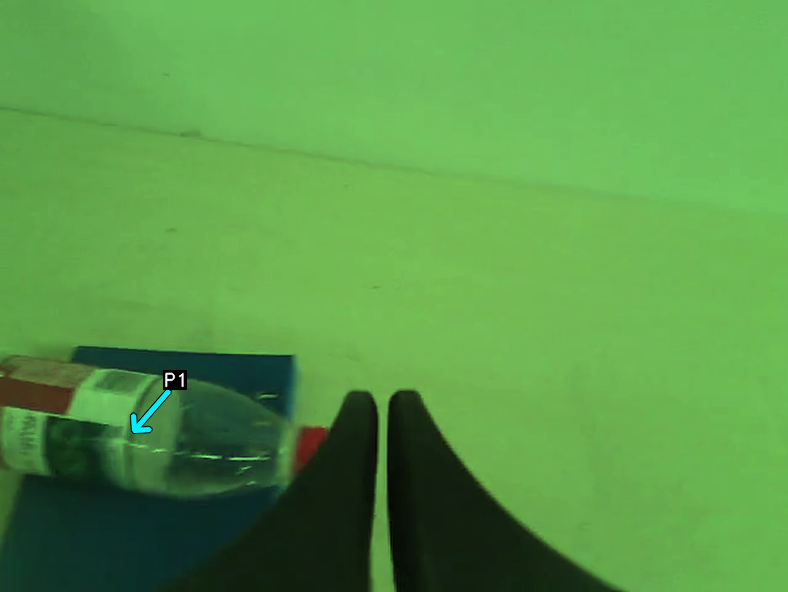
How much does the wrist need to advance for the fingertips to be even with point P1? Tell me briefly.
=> Looks like 16.7 centimetres.
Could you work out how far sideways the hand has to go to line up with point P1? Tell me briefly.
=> 13.0 centimetres to the left.
